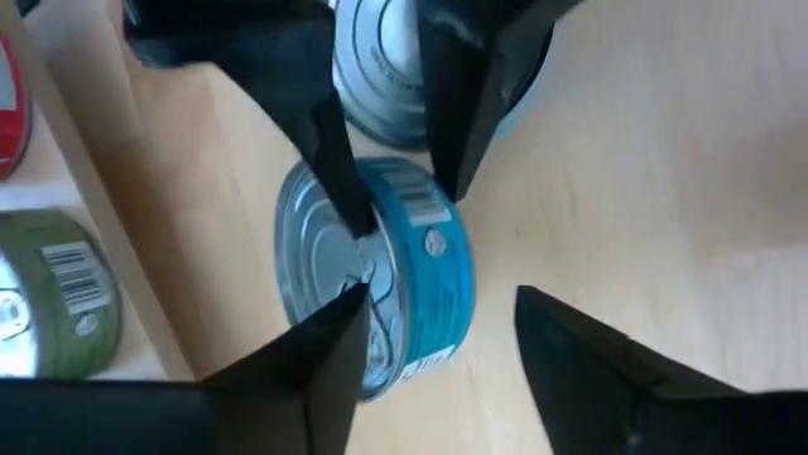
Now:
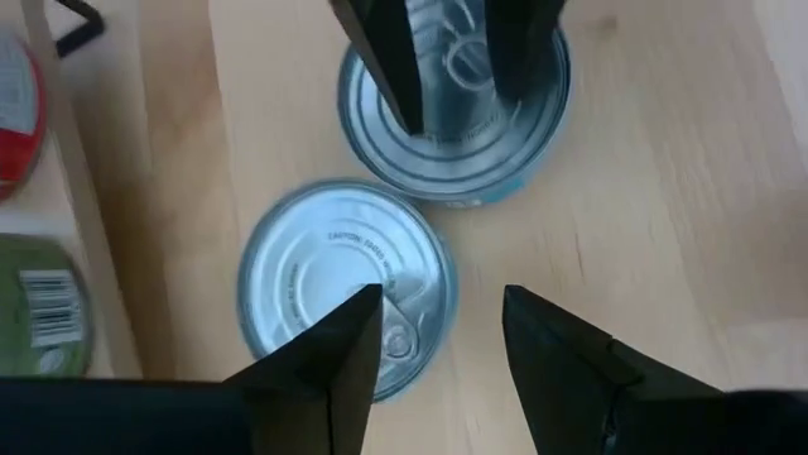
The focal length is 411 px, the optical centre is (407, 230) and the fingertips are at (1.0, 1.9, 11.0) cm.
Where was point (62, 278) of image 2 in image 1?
[80, 250]
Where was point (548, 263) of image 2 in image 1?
[540, 208]
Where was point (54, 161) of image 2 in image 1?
[45, 131]
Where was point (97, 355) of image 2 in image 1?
[128, 316]
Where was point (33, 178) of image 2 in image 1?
[28, 152]
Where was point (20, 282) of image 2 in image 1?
[44, 259]
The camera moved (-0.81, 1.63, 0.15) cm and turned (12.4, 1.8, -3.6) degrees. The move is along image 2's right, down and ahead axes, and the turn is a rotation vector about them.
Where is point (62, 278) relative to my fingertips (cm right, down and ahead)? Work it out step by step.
In image 1: (80, 250)
Lens distortion: small
Corrected for the turn = (80, 250) rotated by (-12.4, -1.8, 3.6) degrees = (45, 321)
Disparity in y = 321 - 278 = 43 px
Pixels from centre = 321 - 230 = 91 px
Depth = (focal length * move down - pixels from centre * move ahead) / disparity = (411 * 1.63 - 91 * 0.15) / 43 = (669.93 - 13.65) / 43 = 656.28 / 43 = 15.3 cm
Right of the camera: about -13.1 cm
Down from the camera: about 1.8 cm
Offset = (right, down, depth) - fingertips = (-13.1, 1.8, 15.3) - (1.0, 1.9, 11.0) = (-14.1, -0.1, 4.3) cm
Is that point where the fingertips would close? no
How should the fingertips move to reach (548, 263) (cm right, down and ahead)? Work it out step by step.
In image 1: (540, 208)
Lens distortion: small
Corrected for the turn = (540, 208) rotated by (-12.4, -1.8, 3.6) degrees = (526, 305)
Disparity in y = 305 - 263 = 42 px
Pixels from centre = 305 - 230 = 75 px
Depth = (focal length * move down - pixels from centre * move ahead) / disparity = (411 * 1.63 - 75 * 0.15) / 42 = (669.93 - 11.25) / 42 = 658.68 / 42 = 15.7 cm
Right of the camera = (x - centre x) * depth / focal length = (548 - 407) * 15.7 / 411 = 5.4 cm
Down from the camera = (y - centre y) * depth / focal length = (263 - 230) * 15.7 / 411 = 1.3 cm
Offset = (right, down, depth) - fingertips = (5.4, 1.3, 15.7) - (1.0, 1.9, 11.0) = (4.4, -0.6, 4.7) cm
Is that point where the fingertips would close? no
